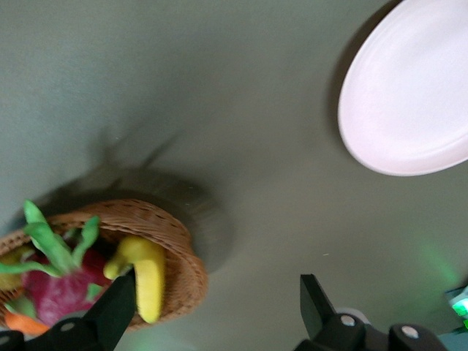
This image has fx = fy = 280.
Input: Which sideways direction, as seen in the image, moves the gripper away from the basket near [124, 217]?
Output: right
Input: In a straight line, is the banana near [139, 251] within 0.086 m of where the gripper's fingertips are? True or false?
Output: false
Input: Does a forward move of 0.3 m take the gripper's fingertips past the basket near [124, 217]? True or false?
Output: true
